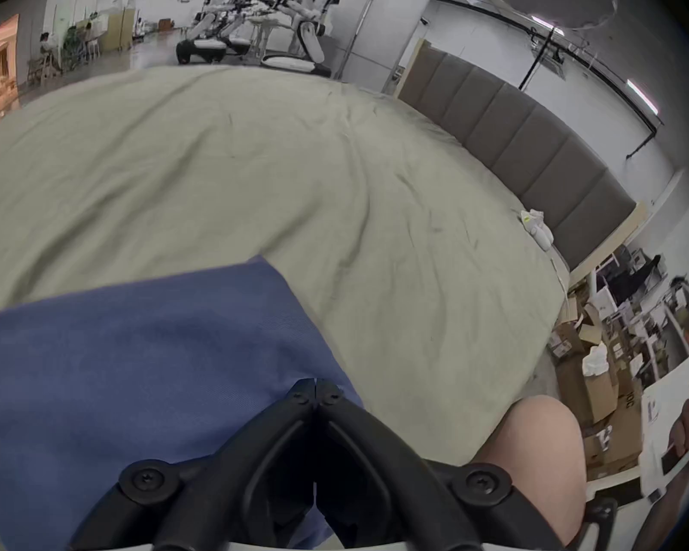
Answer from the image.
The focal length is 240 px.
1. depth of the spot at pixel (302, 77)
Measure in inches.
26 in
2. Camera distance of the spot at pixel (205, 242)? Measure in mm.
154 mm
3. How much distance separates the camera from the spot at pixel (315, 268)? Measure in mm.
182 mm
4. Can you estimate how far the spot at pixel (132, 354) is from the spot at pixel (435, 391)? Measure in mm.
201 mm
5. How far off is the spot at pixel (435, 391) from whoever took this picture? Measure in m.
0.16 m
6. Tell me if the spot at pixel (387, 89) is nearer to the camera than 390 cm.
Yes
